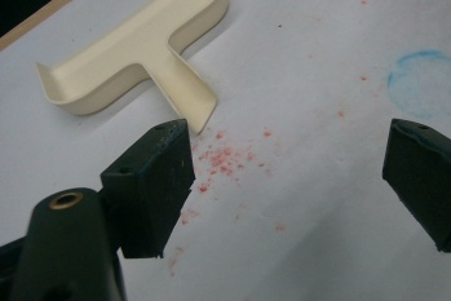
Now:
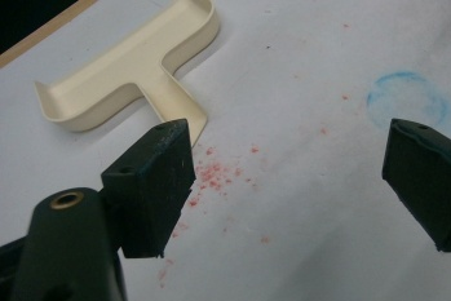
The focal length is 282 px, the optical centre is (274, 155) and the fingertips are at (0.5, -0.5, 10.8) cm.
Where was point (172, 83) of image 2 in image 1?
[179, 64]
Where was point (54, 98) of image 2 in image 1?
[57, 80]
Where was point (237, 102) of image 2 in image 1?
[248, 84]
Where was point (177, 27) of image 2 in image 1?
[183, 6]
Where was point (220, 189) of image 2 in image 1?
[231, 174]
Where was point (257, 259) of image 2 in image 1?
[272, 247]
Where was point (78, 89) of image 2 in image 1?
[81, 71]
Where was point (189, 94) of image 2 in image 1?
[198, 75]
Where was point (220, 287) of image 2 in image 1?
[233, 276]
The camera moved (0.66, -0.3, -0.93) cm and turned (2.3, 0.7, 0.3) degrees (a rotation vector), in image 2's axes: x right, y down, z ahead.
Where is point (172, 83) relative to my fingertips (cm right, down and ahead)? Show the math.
Same point in image 1: (179, 64)
Lens distortion: small
With the camera's turn undone = (179, 64) rotated by (-2.3, -0.7, -0.3) degrees = (176, 76)
Parallax in y = 76 - 83 = -7 px, too small to triangulate
Estimated depth ≈ 23.4 cm
Right of the camera = (x - centre x) · depth / focal length = (172 - 274) · 23.4 / 282 = -8.5 cm
Down from the camera = (y - centre y) · depth / focal length = (83 - 155) · 23.4 / 282 = -6.0 cm
Offset = (right, down, depth) - fingertips = (-8.5, -6.0, 23.4) - (0.5, -0.5, 10.8) = (-9.0, -5.5, 12.6) cm
Would closing now pinch that exact spot? no
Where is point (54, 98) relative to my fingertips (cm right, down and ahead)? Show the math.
Same point in image 1: (57, 80)
Lens distortion: small
With the camera's turn undone = (57, 80) rotated by (-2.3, -0.7, -0.3) degrees = (53, 92)
Parallax in y = 92 - 98 = -6 px, too small to triangulate
Estimated depth ≈ 26.3 cm
Right of the camera ≈ -20.7 cm
Down from the camera ≈ -5.4 cm
Offset = (right, down, depth) - fingertips = (-20.7, -5.4, 26.3) - (0.5, -0.5, 10.8) = (-21.2, -4.9, 15.5) cm
Would closing now pinch that exact spot? no
